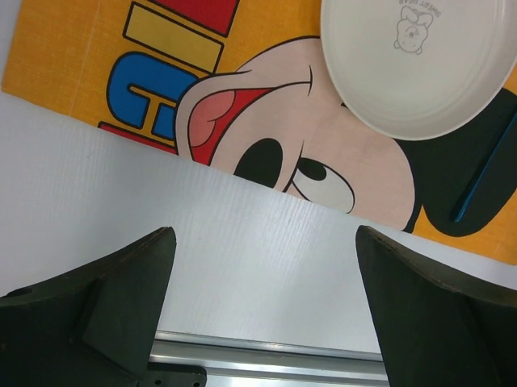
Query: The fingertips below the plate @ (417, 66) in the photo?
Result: yes
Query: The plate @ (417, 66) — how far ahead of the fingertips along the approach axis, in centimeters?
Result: 19.9
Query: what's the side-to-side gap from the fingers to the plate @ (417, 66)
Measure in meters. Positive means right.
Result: 0.141
